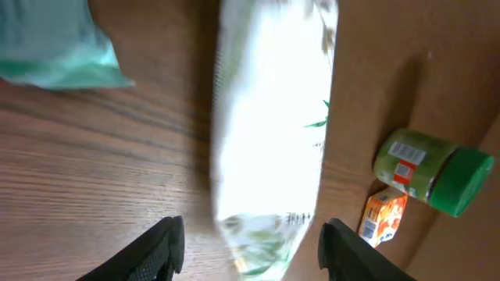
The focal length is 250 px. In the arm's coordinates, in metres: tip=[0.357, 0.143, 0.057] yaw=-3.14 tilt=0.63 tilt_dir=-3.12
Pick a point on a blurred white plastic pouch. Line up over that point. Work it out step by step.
Blurred white plastic pouch: pixel (269, 133)
Going straight down, the gripper lands at: (179, 162)
Error right in the picture ≈ 0.045 m
Error up in the picture ≈ 0.016 m
Picture right, in the arm's axes = (cos(yaw), sin(yaw)) = (cos(-3.14), sin(-3.14)) = (-1.000, -0.002)
Picture up, in the arm's axes = (-sin(yaw), cos(yaw)) = (0.002, -1.000)
Move = error right × picture right + error up × picture up = 0.045 × (-1.000, -0.002) + 0.016 × (0.002, -1.000) = (-0.045, -0.016) m
Goal = tip + move = (0.357, 0.143) + (-0.045, -0.016) = (0.312, 0.127) m
Distance to move = √((-0.045)² + (-0.016)²) = 0.048 m
Lined up before moving (within 0.02 m)? 0.048 ≥ 0.02, so no
